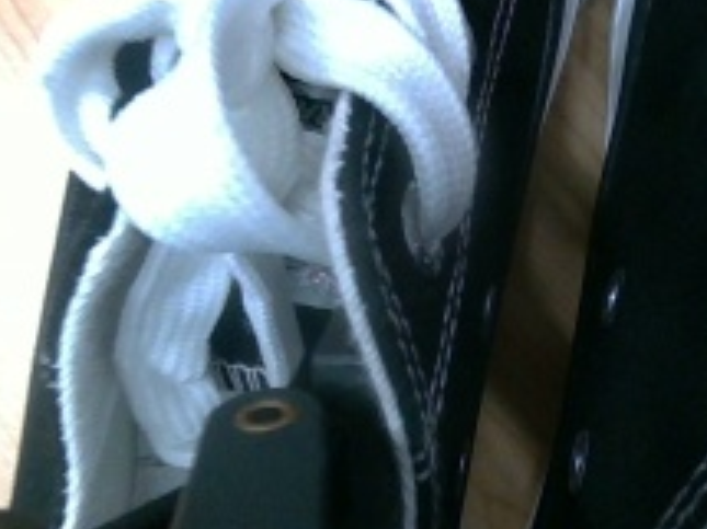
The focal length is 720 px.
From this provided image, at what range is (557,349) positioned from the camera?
139mm

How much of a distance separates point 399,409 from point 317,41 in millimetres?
35

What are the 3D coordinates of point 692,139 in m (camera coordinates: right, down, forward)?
(0.044, -0.016, 0.088)

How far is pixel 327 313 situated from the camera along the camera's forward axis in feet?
0.26

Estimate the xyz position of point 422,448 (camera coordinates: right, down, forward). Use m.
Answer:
(0.007, 0.017, 0.065)

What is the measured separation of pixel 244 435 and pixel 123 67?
0.04 metres

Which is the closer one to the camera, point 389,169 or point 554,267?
point 389,169

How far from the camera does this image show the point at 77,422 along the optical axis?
8.6cm

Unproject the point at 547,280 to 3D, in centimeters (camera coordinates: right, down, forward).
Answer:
(4.0, 0.3, 14.2)

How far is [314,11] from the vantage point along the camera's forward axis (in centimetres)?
7.0

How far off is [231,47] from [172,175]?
0.01 meters

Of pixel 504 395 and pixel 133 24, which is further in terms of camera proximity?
pixel 504 395

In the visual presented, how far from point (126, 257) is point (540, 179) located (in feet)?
0.30

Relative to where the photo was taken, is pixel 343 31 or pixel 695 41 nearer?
pixel 343 31

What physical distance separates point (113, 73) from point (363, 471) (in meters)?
0.05

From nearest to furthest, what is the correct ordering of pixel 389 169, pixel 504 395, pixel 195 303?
pixel 389 169, pixel 195 303, pixel 504 395

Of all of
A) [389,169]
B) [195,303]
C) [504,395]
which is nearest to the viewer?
[389,169]

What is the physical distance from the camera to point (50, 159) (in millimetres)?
165

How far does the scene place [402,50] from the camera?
0.07 metres

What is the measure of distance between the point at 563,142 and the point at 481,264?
6.6 cm

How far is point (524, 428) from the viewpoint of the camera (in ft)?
0.45

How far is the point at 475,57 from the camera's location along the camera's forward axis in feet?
0.31

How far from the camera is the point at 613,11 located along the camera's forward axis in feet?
0.48
